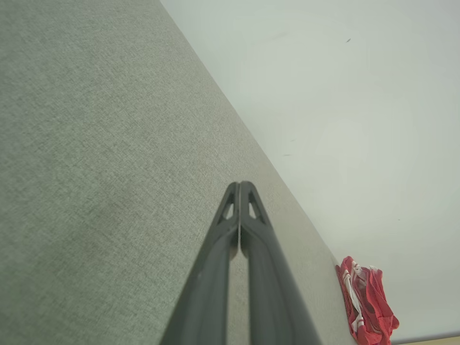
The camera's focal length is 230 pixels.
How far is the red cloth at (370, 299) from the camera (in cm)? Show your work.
Actual size ≈ 9.0 cm
Edges: (345, 306), (385, 296)
Apparent size = √((385 − 345)² + (306 − 296)²) = 41 px
Depth = focal length × actual size / apparent size = 230 × 9.0 / 41 = 50.5 cm
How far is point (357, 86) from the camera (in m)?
0.535
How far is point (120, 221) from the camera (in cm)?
16.5
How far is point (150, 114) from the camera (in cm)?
23.4
